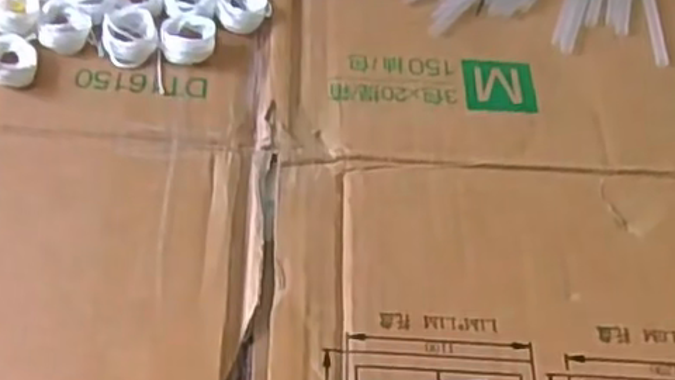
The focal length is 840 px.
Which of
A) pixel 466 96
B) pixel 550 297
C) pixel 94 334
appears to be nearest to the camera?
pixel 94 334

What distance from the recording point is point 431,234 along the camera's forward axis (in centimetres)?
36.8

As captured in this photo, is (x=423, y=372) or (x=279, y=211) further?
(x=279, y=211)

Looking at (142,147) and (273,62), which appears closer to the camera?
(142,147)

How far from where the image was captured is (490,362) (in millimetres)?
342

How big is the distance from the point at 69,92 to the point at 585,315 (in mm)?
254

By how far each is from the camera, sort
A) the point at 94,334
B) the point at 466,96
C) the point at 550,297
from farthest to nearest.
1. the point at 466,96
2. the point at 550,297
3. the point at 94,334

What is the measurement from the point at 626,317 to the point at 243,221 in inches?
6.40

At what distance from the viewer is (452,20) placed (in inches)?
17.64

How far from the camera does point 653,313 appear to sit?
36.2 centimetres

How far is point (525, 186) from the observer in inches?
15.29

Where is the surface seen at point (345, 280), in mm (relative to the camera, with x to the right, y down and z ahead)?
(3, 38, 353)

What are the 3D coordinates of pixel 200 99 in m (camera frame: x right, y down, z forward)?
(-0.066, -0.044, 0.405)

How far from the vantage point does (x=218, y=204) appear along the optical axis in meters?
0.369

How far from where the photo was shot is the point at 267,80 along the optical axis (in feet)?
1.362

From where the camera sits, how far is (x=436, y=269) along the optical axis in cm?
36.0

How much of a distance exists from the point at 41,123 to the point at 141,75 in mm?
55

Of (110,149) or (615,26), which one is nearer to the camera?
(110,149)

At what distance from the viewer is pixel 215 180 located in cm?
37.6

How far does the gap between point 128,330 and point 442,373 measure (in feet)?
0.413

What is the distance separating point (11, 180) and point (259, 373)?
142 millimetres

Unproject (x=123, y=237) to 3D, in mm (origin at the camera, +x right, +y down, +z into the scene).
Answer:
(-92, 20, 354)

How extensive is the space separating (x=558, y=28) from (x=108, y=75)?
0.749 ft
